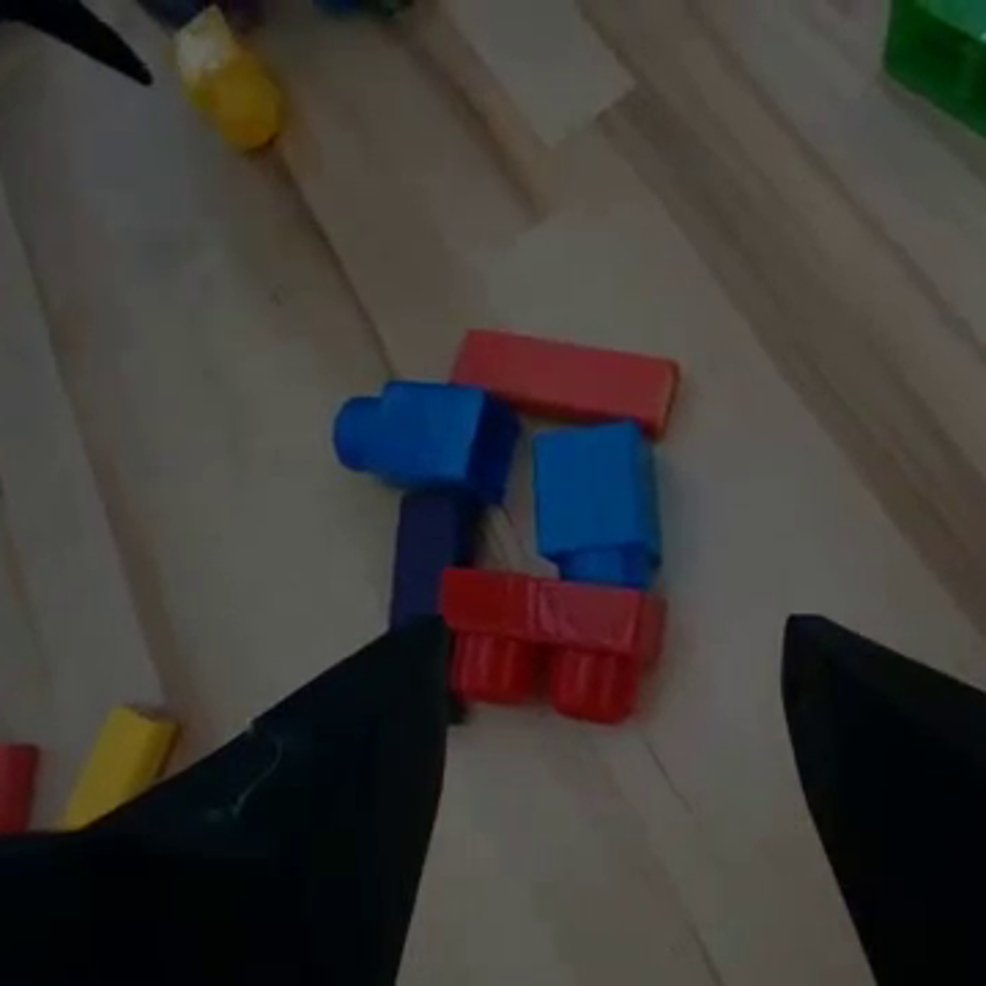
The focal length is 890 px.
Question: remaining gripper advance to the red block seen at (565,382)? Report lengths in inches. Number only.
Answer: 7.7

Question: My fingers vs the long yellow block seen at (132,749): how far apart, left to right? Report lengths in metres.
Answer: 0.156 to the left

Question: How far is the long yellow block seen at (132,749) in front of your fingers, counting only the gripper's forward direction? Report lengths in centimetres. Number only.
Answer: 16.9

